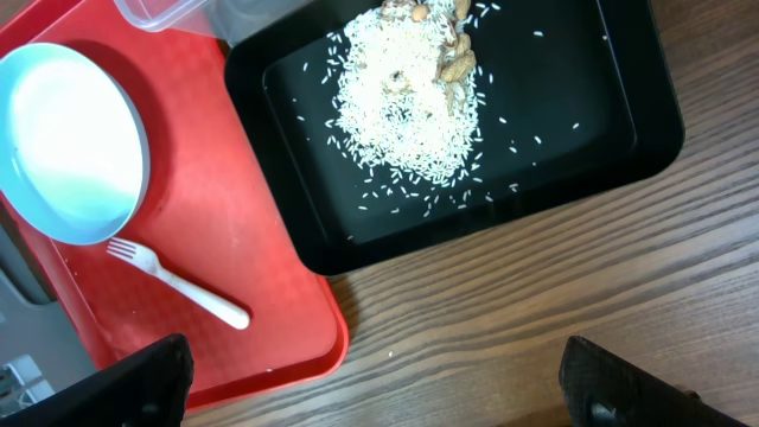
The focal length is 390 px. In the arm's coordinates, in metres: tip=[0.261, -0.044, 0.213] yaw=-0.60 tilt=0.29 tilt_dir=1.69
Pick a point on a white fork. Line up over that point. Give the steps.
White fork: pixel (125, 249)
Going straight down, the gripper lands at: (431, 199)
Offset right in the image ≈ -0.303 m
Offset up in the image ≈ -0.063 m
Image right, in the arm's axes = (cos(yaw), sin(yaw)) = (cos(-0.60), sin(-0.60)) = (0.825, -0.565)
Image up, in the arm's axes = (-sin(yaw), cos(yaw)) = (0.565, 0.825)
Move = offset right * image right + offset up * image up = -0.303 * (0.825, -0.565) + (-0.063) * (0.565, 0.825) = (-0.286, 0.119) m
New position = tip + move = (0.261, -0.044) + (-0.286, 0.119) = (-0.025, 0.075) m
Length of the move = sqrt((-0.286)^2 + 0.119^2) = 0.310 m
Already lined up (within 0.02 m)? 0.310 >= 0.02, so no
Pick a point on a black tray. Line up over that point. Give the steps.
Black tray: pixel (584, 75)
Going straight down, the gripper lands at: (431, 199)
Offset right in the image ≈ 0.102 m
Offset up in the image ≈ 0.092 m
Image right, in the arm's axes = (cos(yaw), sin(yaw)) = (cos(-0.60), sin(-0.60)) = (0.825, -0.565)
Image up, in the arm's axes = (-sin(yaw), cos(yaw)) = (0.565, 0.825)
Move = offset right * image right + offset up * image up = 0.102 * (0.825, -0.565) + 0.092 * (0.565, 0.825) = (0.136, 0.018) m
New position = tip + move = (0.261, -0.044) + (0.136, 0.018) = (0.397, -0.026) m
Length of the move = sqrt(0.136^2 + 0.018^2) = 0.137 m
Already lined up (within 0.02 m)? 0.137 >= 0.02, so no
